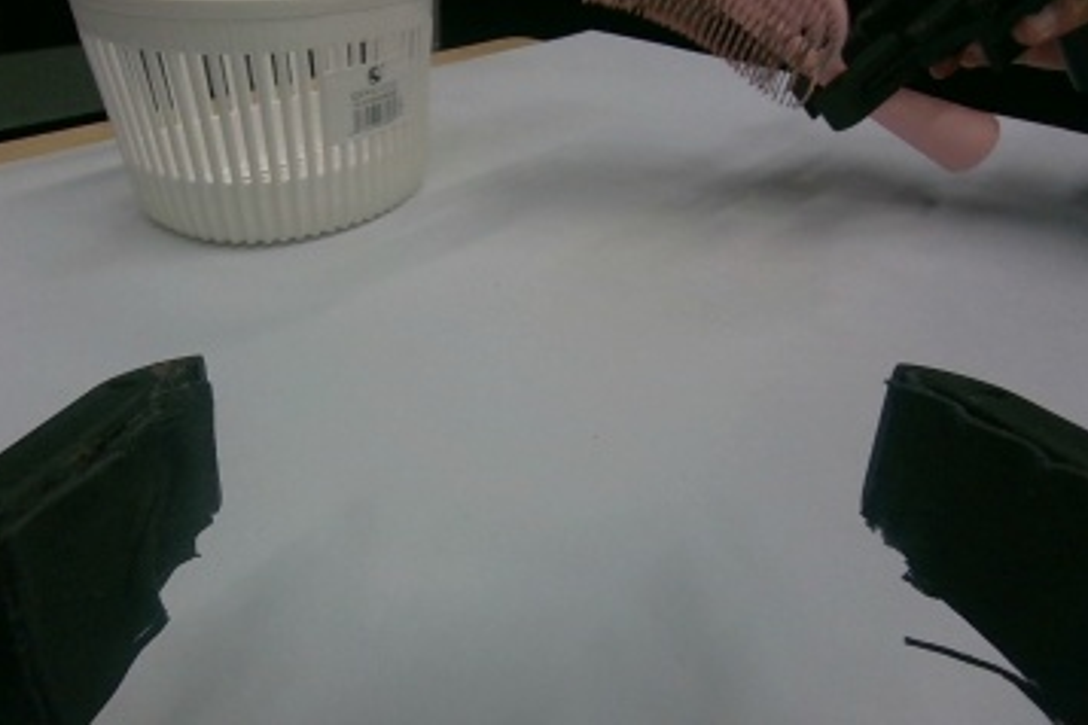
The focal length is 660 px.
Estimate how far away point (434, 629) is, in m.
0.157
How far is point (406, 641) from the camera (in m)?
0.154
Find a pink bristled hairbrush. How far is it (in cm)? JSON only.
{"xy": [775, 31], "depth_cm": 29.4}
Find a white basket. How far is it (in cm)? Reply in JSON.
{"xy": [266, 86], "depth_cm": 25.6}
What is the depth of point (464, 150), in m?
0.409
